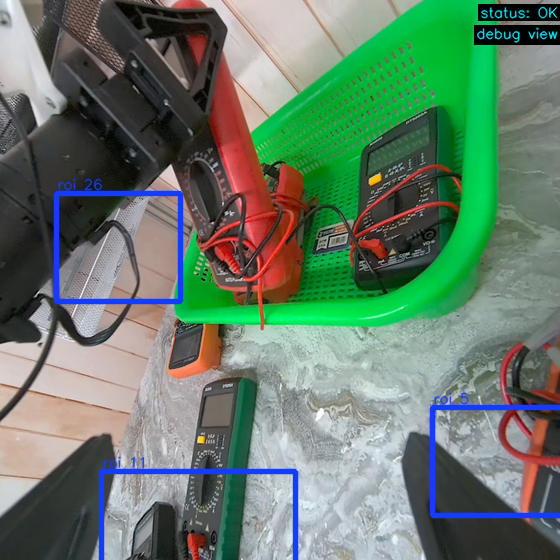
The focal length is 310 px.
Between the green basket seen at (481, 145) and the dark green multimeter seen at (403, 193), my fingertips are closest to the green basket.
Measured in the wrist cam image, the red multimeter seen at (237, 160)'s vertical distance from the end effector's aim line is 0.056 m up.
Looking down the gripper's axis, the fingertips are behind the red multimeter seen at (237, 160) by 0.178 m.
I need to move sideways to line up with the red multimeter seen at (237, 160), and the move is 0.019 m to the left.
